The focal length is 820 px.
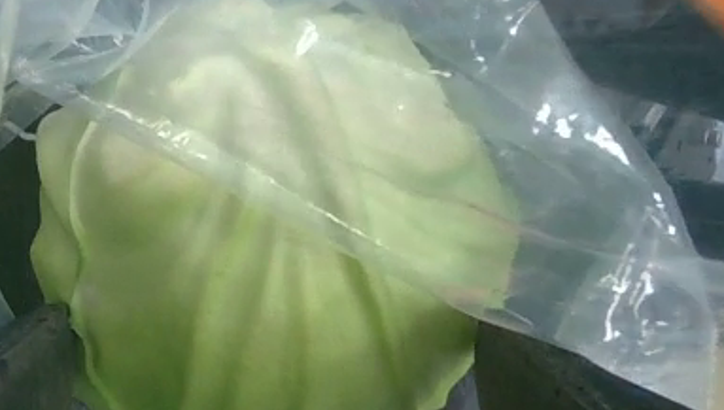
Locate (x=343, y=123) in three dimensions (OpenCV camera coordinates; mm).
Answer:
(-3, -13, 136)

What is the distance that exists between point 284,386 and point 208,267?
0.94 inches

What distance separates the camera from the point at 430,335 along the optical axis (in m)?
0.144

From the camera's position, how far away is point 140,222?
0.428ft

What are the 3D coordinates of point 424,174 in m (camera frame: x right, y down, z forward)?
(0.010, -0.005, 0.142)

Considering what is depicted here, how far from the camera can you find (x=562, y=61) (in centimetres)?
14.7

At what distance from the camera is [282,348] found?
0.437 feet

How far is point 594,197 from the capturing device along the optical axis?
157mm

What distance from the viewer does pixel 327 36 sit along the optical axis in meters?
0.141

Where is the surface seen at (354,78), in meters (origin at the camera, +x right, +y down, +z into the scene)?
(-0.002, -0.021, 0.139)

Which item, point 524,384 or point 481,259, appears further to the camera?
point 481,259

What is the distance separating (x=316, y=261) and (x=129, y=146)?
3.6 cm

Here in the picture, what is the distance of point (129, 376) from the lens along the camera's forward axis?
137 millimetres

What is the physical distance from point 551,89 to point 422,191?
0.099ft

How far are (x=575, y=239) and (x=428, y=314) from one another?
0.036 m

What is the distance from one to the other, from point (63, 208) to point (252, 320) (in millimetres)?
37

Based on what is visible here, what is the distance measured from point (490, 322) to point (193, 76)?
0.066 m

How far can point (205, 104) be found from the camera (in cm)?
13.2

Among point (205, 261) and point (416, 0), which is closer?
point (205, 261)

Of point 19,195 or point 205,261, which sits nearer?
point 205,261

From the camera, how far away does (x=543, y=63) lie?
14.8 cm
